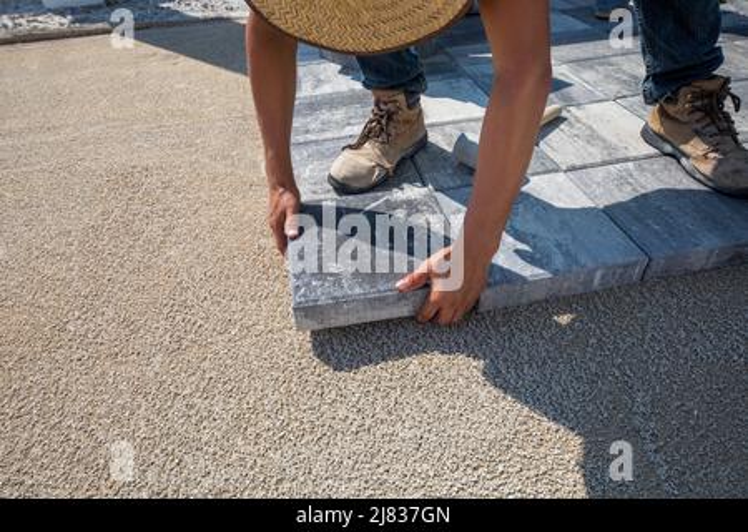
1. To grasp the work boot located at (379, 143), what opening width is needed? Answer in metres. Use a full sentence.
The breadth of the work boot located at (379, 143) is about 0.11 m.
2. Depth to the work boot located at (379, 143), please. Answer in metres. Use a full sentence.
The scene depth at the work boot located at (379, 143) is 1.43 m.
